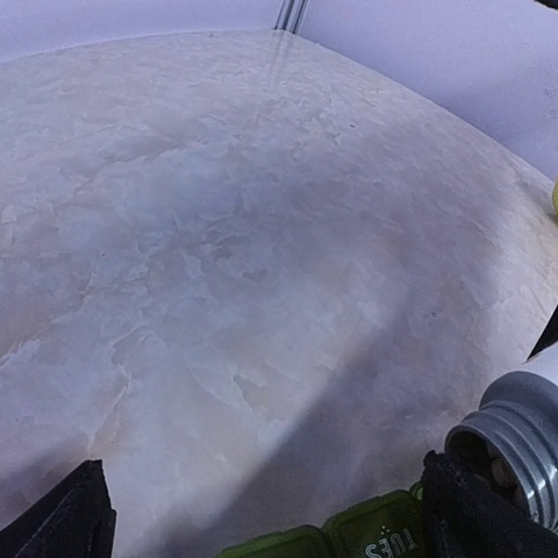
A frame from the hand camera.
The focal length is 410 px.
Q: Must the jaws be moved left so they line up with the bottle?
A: Nope
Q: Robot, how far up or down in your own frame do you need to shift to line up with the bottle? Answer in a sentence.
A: Moving 2.3 cm up aligns it.
